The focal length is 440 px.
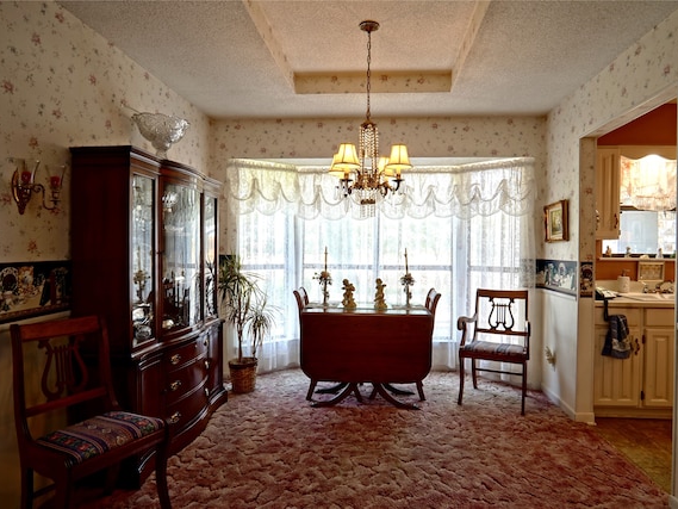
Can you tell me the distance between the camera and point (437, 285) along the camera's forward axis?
177 inches

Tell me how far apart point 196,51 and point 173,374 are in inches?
78.8

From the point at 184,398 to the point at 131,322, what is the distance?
75 cm

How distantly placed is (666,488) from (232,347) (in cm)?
345

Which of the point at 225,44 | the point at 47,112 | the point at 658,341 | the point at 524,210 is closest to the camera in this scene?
the point at 47,112

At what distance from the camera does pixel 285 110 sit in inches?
153

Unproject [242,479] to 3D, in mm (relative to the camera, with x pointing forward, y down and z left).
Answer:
(2404, 1232, 526)

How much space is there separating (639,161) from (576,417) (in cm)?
211

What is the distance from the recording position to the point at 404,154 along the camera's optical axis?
277 centimetres

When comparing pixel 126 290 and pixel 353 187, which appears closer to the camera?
pixel 126 290

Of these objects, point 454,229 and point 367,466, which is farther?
point 454,229

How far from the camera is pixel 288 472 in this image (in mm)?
2483

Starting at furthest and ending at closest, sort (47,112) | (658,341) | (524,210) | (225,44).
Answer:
1. (524,210)
2. (658,341)
3. (225,44)
4. (47,112)

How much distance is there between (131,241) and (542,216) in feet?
11.1

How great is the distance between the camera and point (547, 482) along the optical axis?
2.35 metres

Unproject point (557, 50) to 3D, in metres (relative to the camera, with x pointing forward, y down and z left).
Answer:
(2.64, -1.25, -1.33)

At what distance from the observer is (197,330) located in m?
2.99

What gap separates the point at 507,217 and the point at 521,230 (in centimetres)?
19

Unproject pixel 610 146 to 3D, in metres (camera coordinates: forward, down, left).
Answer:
(3.47, -0.88, -2.20)

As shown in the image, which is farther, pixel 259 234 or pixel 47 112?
pixel 259 234

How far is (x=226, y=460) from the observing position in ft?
8.58

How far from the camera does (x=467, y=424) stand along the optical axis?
3.10m

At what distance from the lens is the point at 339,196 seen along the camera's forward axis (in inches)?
176
